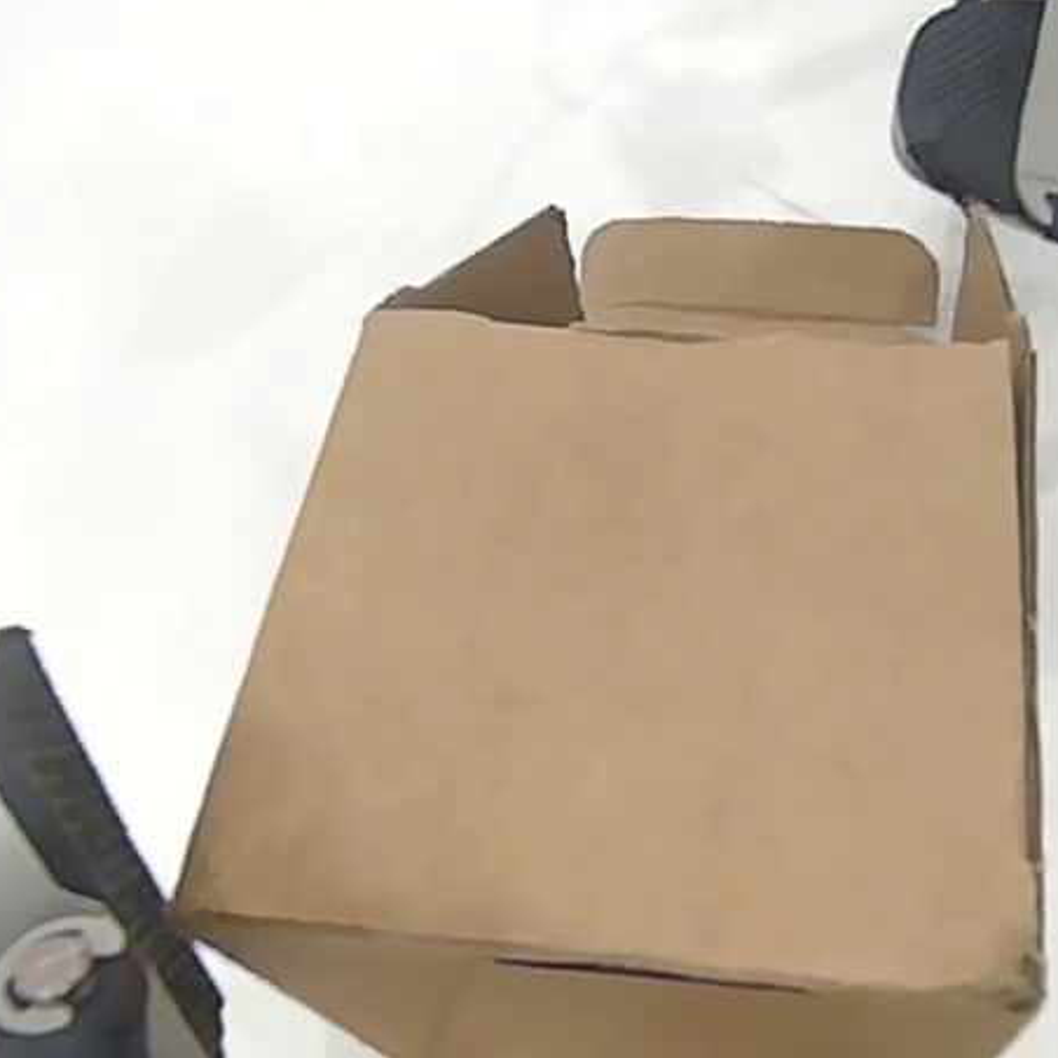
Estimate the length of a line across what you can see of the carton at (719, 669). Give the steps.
Actual span ~ 7.9 cm
Edge pixels: (253, 652), (1034, 682)
Apparent span = sqrt((1034 - 253)**2 + (682 - 652)**2) = 782 px
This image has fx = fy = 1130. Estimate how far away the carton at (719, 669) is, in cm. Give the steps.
Depth = focal length * actual span / apparent span = 1130 * 7.9 / 782 = 11.4 cm
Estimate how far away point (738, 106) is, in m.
0.286
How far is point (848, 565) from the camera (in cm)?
11.8
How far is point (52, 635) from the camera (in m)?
0.219
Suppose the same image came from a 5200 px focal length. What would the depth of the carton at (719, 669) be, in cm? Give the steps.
Depth = focal length * actual span / apparent span = 5200 * 7.9 / 782 = 52.5 cm
